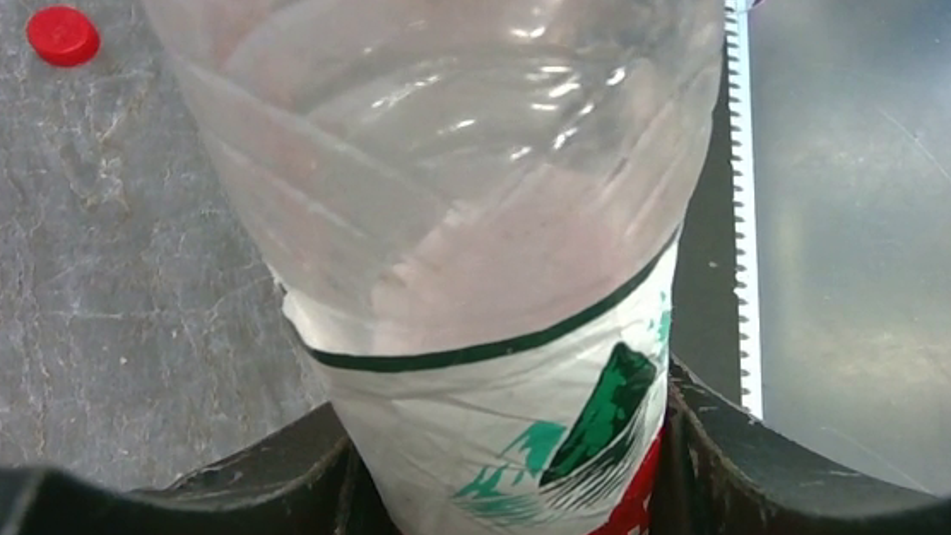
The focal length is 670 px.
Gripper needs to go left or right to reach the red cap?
left

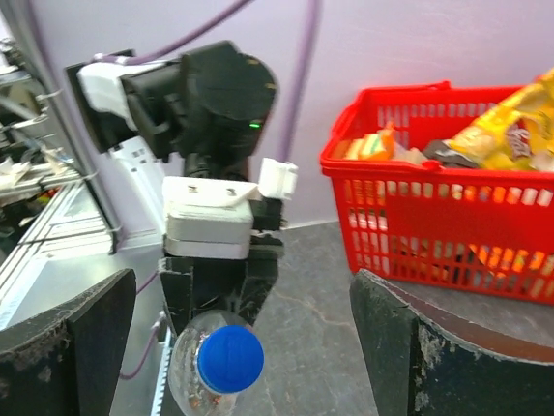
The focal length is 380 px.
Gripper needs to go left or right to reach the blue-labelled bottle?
left

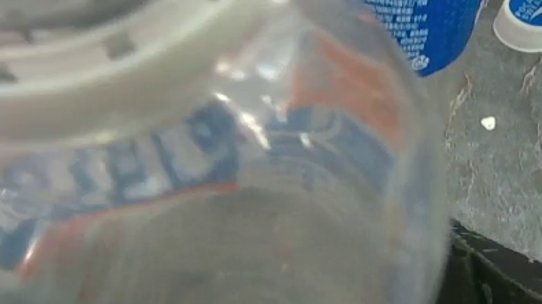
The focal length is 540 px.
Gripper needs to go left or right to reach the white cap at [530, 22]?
right

